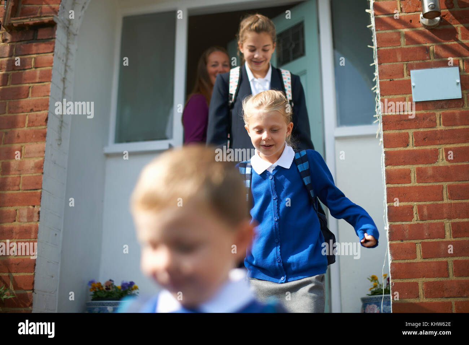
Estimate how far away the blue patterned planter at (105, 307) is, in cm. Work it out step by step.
Endpoints: (85, 306), (119, 306)
Physical span ≈ 26.1 cm
Span in pixels = 119 - 85 = 34 px
Focal length ≈ 450 px
Depth = focal length · physical span / span in pixels = 450 · 26.1 / 34 = 345.4 cm
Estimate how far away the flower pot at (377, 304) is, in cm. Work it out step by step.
Endpoints: (361, 304), (391, 303)
Physical span ≈ 20.4 cm
Span in pixels = √((391 - 361)² + (304 - 303)²) = 30 px
Depth = focal length · physical span / span in pixels = 450 · 20.4 / 30 = 306.0 cm
